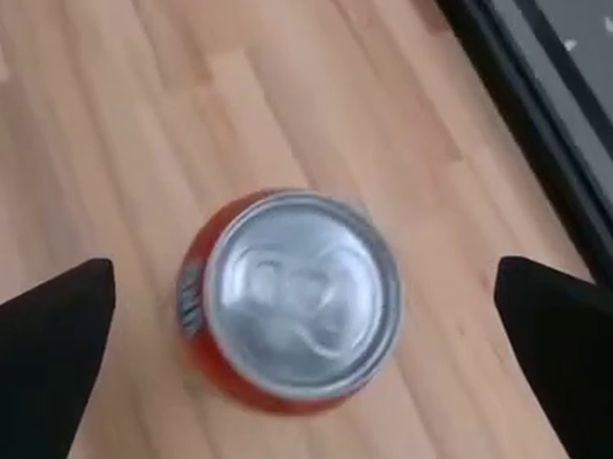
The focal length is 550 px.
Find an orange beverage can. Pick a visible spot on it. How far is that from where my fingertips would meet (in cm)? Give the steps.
Where the fingertips would meet: at (312, 276), depth: about 10.9 cm
Orange beverage can: at (290, 300), depth: about 14.2 cm
Forward = object depth - fingertip depth = 14.2 - 10.9 = 3.3 cm
Right of the fingertips: about -0.3 cm
Down from the fingertips: about 1.2 cm
Total distance = sqrt(forward^2 + right^2 + down^2) = sqrt(3.3^2 + (-0.3)^2 + 1.2^2) = 3.5 cm
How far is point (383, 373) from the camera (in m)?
0.26
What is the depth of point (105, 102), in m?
0.28
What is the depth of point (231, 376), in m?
0.14
